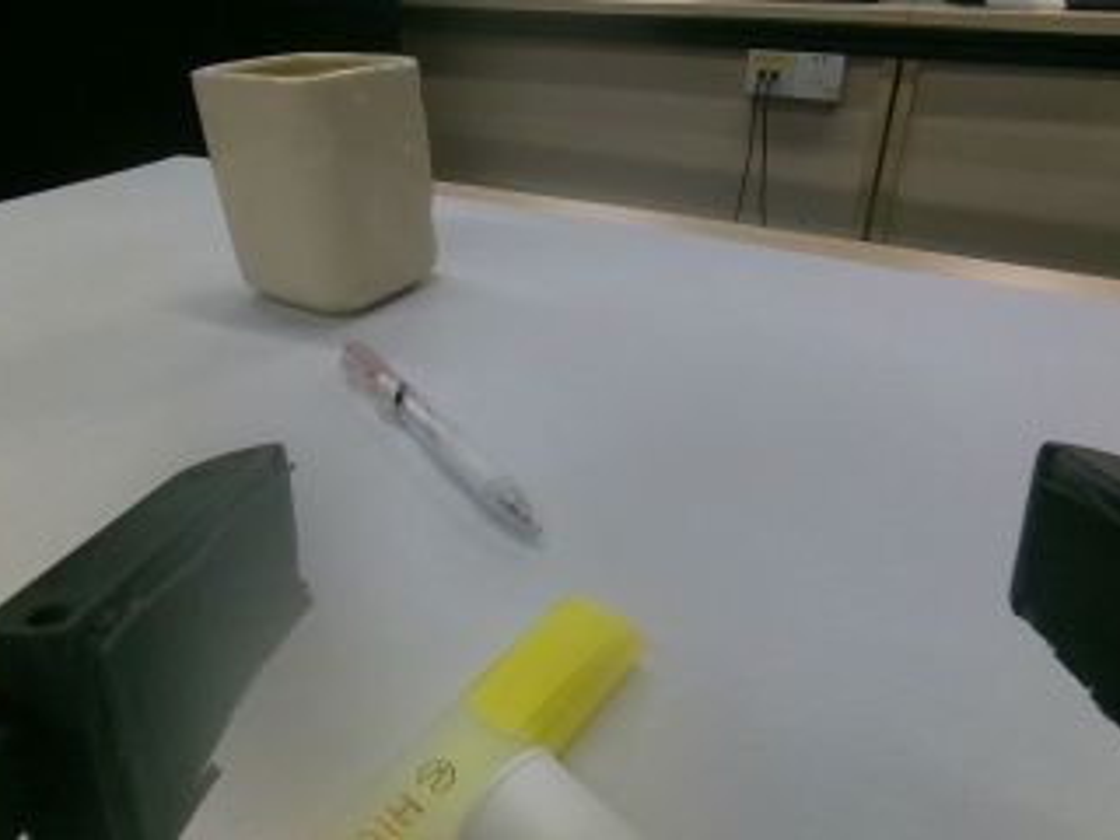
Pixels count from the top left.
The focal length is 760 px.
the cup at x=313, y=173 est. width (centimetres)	10
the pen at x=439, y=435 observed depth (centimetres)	26
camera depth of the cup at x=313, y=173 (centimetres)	33
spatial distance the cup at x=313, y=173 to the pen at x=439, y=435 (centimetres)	14
